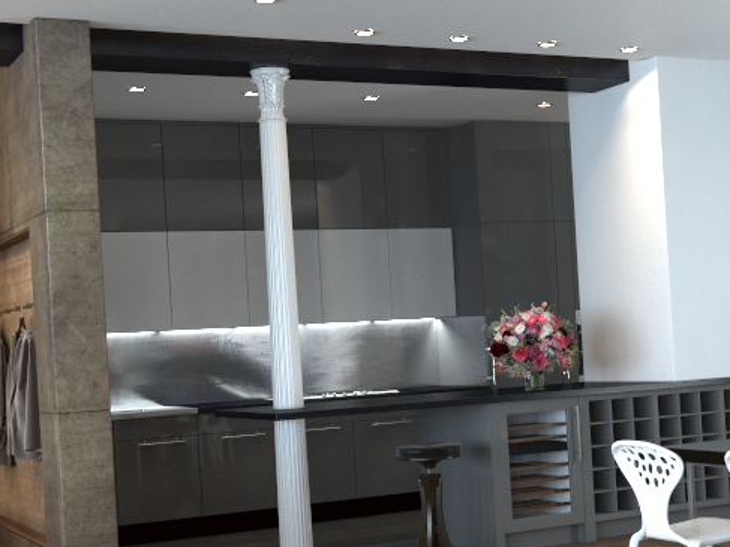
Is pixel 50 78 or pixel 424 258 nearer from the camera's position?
pixel 50 78

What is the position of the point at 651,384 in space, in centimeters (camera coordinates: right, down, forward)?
(179, 69, 822)

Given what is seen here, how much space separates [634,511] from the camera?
8160mm

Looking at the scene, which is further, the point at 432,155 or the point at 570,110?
the point at 432,155

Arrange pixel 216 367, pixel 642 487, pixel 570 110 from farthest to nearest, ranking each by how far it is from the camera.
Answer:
pixel 216 367 > pixel 570 110 > pixel 642 487

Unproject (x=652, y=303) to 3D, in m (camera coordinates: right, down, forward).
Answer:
(1.85, 0.19, 8.49)

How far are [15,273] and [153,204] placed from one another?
1943mm

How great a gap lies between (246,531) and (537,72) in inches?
150

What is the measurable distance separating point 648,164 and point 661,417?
1.62m

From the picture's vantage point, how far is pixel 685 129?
8.49 metres

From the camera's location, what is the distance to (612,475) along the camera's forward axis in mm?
8130

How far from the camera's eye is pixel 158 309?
965 centimetres

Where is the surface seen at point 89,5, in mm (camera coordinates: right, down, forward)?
(-1334, -1296, 6553)

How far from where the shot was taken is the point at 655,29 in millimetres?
7679

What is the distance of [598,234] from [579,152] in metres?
0.61

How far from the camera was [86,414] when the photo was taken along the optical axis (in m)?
6.68

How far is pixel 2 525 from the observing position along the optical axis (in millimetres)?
8075

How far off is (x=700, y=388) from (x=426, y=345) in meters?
3.05

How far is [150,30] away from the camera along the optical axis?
280 inches

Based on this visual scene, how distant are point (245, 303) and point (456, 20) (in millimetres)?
3447

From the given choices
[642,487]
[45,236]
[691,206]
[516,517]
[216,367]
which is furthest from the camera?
[216,367]

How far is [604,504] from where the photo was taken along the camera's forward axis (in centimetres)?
821
